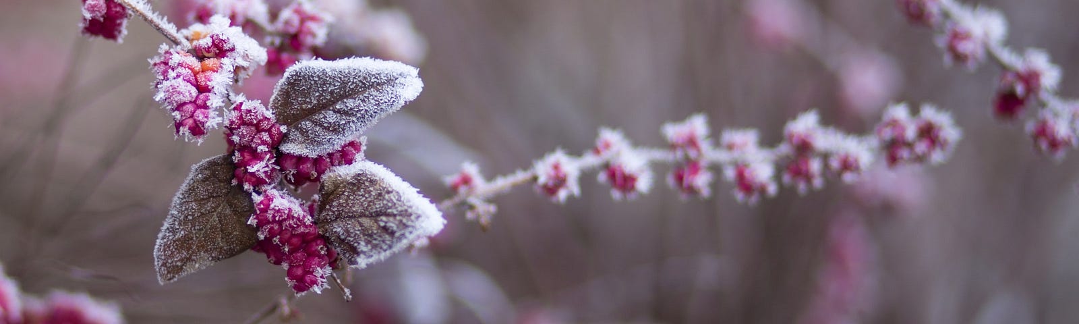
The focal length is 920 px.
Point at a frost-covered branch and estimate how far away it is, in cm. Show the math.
Pixel: (727, 156)
Edges: (451, 186), (960, 134)
Size in pixels = sqrt((960 - 451)^2 + (186 - 134)^2) = 512 px
Physical size: about 10.5 cm
Distance = focal length * physical size / size in pixels = 920 * 10.5 / 512 = 18.9 cm
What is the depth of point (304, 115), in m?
0.136
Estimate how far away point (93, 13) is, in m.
0.143
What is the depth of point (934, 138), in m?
0.190
